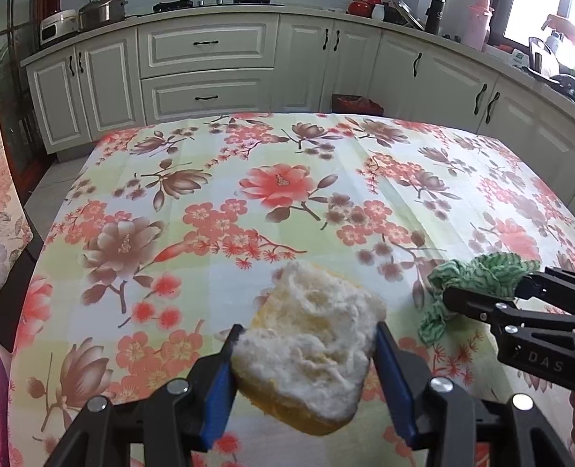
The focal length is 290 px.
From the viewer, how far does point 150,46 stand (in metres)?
1.158

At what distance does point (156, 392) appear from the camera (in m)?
0.070

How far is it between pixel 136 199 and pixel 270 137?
0.189 metres

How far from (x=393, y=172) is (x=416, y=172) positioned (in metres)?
0.037

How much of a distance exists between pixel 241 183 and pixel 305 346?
0.219 meters

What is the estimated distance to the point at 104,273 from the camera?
0.202m

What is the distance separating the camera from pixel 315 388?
0.088 m

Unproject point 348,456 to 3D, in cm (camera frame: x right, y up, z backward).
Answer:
(3.2, -12.6, -12.5)

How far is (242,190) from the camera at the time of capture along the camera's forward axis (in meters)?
0.282

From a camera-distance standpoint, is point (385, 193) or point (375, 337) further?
point (385, 193)

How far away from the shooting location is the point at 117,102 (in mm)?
1324

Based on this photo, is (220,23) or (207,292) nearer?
(207,292)

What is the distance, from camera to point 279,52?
53.32 inches

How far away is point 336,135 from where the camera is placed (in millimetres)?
386

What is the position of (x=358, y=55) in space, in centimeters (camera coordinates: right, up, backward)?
(38.4, 105.1, -141.6)

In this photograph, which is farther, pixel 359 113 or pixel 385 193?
pixel 359 113

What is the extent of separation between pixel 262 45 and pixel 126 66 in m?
0.742
